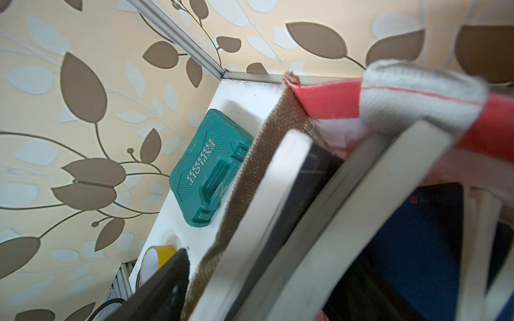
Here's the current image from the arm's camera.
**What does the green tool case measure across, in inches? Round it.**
roughly 10 in

